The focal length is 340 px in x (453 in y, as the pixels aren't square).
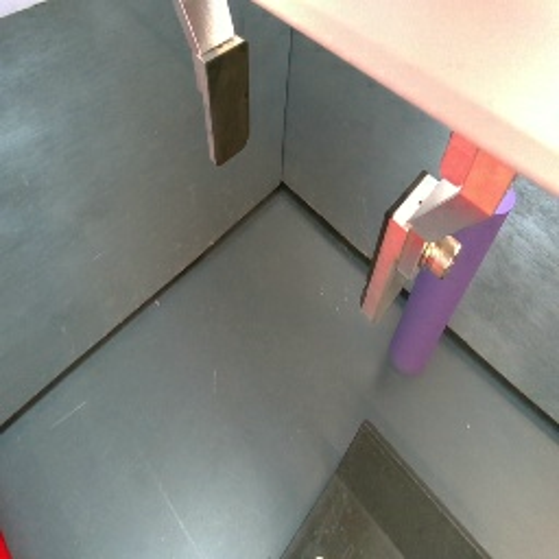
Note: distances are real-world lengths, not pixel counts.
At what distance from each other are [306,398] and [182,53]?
27.8 centimetres

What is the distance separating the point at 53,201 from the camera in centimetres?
29.1

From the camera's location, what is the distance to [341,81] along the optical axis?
0.373m

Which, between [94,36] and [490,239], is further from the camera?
[94,36]

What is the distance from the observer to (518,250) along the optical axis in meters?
0.289

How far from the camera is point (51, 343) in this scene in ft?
0.961

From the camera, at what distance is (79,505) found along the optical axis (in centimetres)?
25.7

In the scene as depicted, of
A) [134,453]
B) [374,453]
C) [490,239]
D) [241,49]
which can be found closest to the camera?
[241,49]

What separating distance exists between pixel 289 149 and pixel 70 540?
34.7cm

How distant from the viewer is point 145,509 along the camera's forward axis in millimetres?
256

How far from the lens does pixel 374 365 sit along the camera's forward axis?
12.19 inches

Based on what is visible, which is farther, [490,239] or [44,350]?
[44,350]

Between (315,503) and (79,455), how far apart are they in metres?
0.190

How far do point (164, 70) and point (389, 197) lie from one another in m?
0.242

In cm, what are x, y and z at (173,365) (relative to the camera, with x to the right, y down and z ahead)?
(-9.0, 5.7, 31.0)

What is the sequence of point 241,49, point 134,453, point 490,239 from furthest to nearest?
point 134,453 → point 490,239 → point 241,49

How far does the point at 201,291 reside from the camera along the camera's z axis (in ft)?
1.143

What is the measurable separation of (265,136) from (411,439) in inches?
11.08

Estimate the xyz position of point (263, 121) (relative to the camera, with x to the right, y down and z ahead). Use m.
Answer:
(-0.011, -0.139, 0.394)

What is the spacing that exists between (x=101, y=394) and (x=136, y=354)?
3.8cm

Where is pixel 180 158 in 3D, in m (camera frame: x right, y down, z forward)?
(-0.094, -0.094, 0.344)

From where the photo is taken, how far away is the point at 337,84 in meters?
0.375

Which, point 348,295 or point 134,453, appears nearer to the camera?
point 134,453
